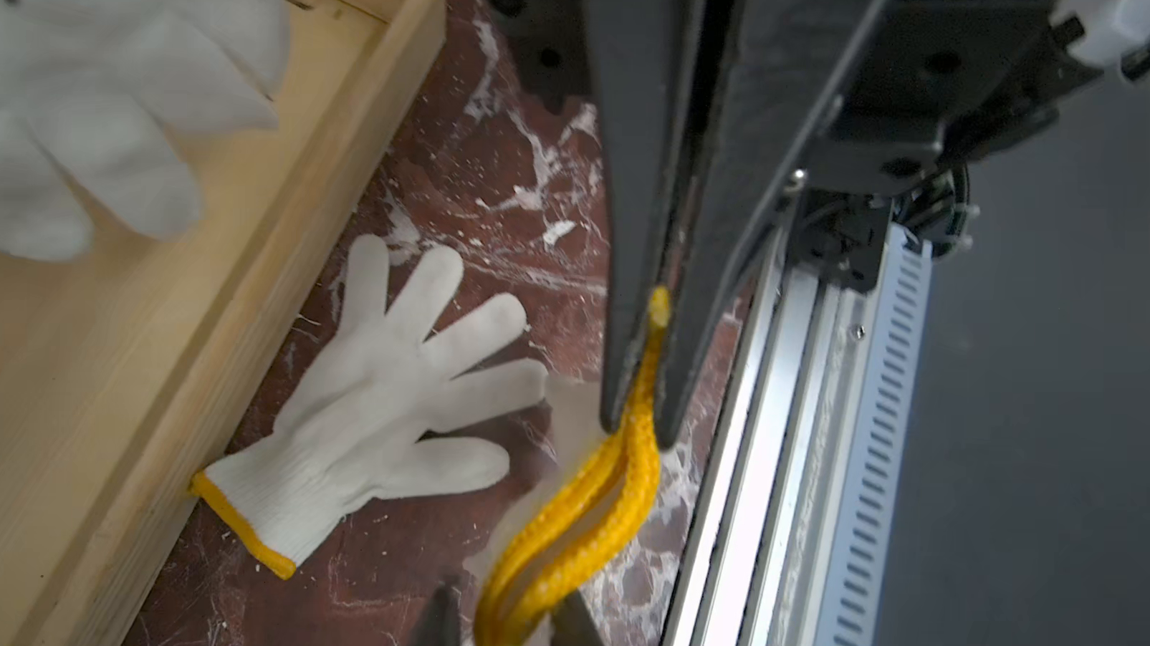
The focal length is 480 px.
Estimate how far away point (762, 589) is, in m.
0.314
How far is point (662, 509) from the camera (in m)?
0.318
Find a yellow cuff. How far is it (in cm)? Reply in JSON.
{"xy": [200, 488], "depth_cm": 25.9}
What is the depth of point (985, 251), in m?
0.403
